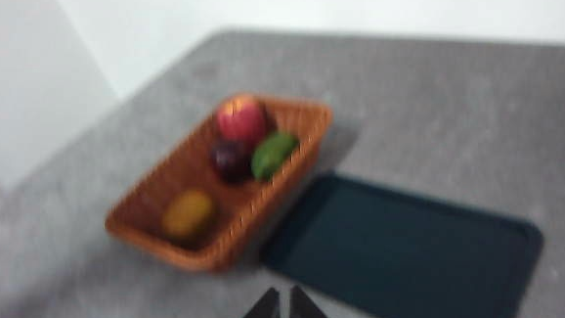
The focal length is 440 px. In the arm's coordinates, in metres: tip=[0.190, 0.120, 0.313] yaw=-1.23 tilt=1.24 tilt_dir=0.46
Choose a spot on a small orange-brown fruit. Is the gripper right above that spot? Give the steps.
Small orange-brown fruit: pixel (189, 213)
Where the gripper would land: below the picture
Gap right in the picture ≈ -0.183 m
Gap up in the picture ≈ 0.304 m
Picture right, in the arm's axes = (cos(yaw), sin(yaw)) = (cos(-1.23), sin(-1.23)) = (0.334, -0.942)
Picture up, in the arm's axes = (-sin(yaw), cos(yaw)) = (0.942, 0.334)
Move = gap right × picture right + gap up × picture up = -0.183 × (0.334, -0.942) + 0.304 × (0.942, 0.334) = (0.225, 0.274) m
Target = tip + move = (0.190, 0.120) + (0.225, 0.274) = (0.415, 0.394) m
Length of the move = √(0.225² + 0.274²) = 0.355 m
Lined up (within 0.02 m)? 0.355 ≥ 0.02, so no
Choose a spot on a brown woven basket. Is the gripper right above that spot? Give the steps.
Brown woven basket: pixel (222, 243)
Where the gripper would land: below the picture
Gap right in the picture ≈ -0.135 m
Gap up in the picture ≈ 0.246 m
Picture right, in the arm's axes = (cos(yaw), sin(yaw)) = (cos(-1.23), sin(-1.23)) = (0.334, -0.942)
Picture up, in the arm's axes = (-sin(yaw), cos(yaw)) = (0.942, 0.334)
Move = gap right × picture right + gap up × picture up = -0.135 × (0.334, -0.942) + 0.246 × (0.942, 0.334) = (0.187, 0.209) m
Target = tip + move = (0.190, 0.120) + (0.187, 0.209) = (0.377, 0.329) m
Length of the move = √(0.187² + 0.209²) = 0.280 m
Lined up (within 0.02 m)? 0.280 ≥ 0.02, so no
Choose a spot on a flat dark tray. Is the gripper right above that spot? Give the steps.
Flat dark tray: pixel (406, 261)
Where the gripper would land: below the picture
Gap right in the picture ≈ 0.048 m
Gap up in the picture ≈ 0.228 m
Picture right, in the arm's axes = (cos(yaw), sin(yaw)) = (cos(-1.23), sin(-1.23)) = (0.334, -0.942)
Picture up, in the arm's axes = (-sin(yaw), cos(yaw)) = (0.942, 0.334)
Move = gap right × picture right + gap up × picture up = 0.048 × (0.334, -0.942) + 0.228 × (0.942, 0.334) = (0.231, 0.031) m
Target = tip + move = (0.190, 0.120) + (0.231, 0.031) = (0.421, 0.151) m
Length of the move = √(0.231² + 0.031²) = 0.233 m
Lined up (within 0.02 m)? 0.233 ≥ 0.02, so no
